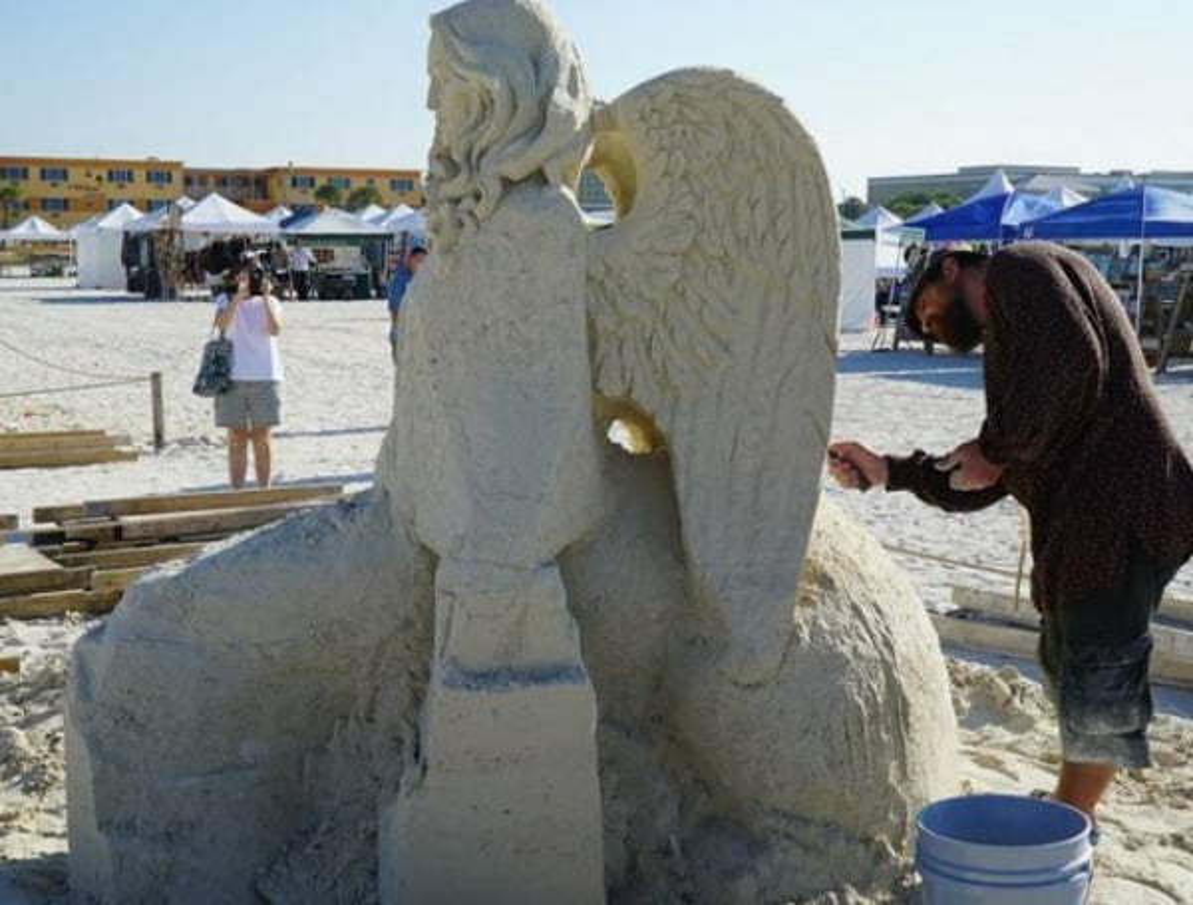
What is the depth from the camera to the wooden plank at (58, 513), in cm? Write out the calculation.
Opposite edges: (32, 516), (84, 511)
Actual size across the line of sight ≈ 26.1 cm
Apparent size = sqrt((84 - 32)^2 + (516 - 511)^2) = 52 px
Focal length ≈ 1470 px
Distance from the camera = focal length * actual size / apparent size = 1470 * 26.1 / 52 = 737.8 cm
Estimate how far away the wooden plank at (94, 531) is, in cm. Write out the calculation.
Opposite edges: (61, 528), (121, 528)
Actual size across the line of sight ≈ 27.6 cm
Apparent size = 121 - 61 = 60 px
Distance from the camera = focal length * actual size / apparent size = 1470 * 27.6 / 60 = 676.2 cm
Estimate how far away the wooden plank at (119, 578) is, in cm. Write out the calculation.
Opposite edges: (90, 577), (148, 571)
Actual size across the line of sight ≈ 24.6 cm
Apparent size = sqrt((148 - 90)^2 + (577 - 571)^2) = 58 px
Distance from the camera = focal length * actual size / apparent size = 1470 * 24.6 / 58 = 623.5 cm
